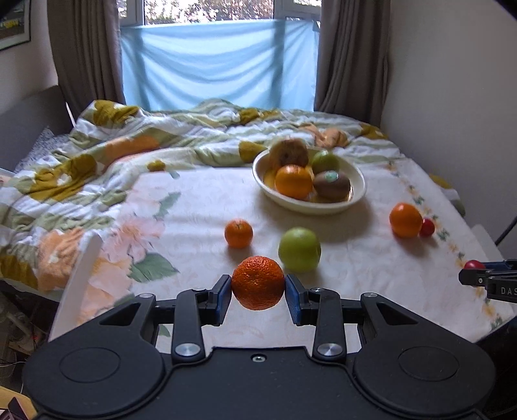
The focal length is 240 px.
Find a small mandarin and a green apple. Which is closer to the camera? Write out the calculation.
Small mandarin: pixel (238, 233), depth ≈ 29.7 cm
Green apple: pixel (300, 249), depth ≈ 26.2 cm
Comparison: 26.2 < 29.7
Closer to the camera: green apple
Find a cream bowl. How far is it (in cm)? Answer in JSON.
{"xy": [357, 191], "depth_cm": 37.8}
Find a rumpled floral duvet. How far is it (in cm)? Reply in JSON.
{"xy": [97, 168], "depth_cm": 78.6}
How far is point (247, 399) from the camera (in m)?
0.044
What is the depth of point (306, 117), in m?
1.189
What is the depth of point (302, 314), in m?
0.100
